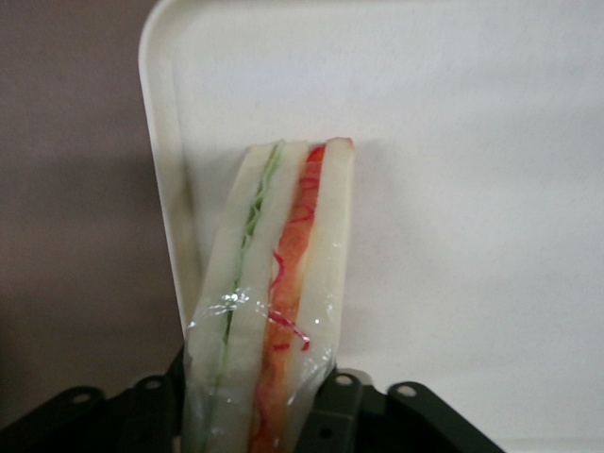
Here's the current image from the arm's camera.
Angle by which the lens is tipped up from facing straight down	16°
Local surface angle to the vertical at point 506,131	90°
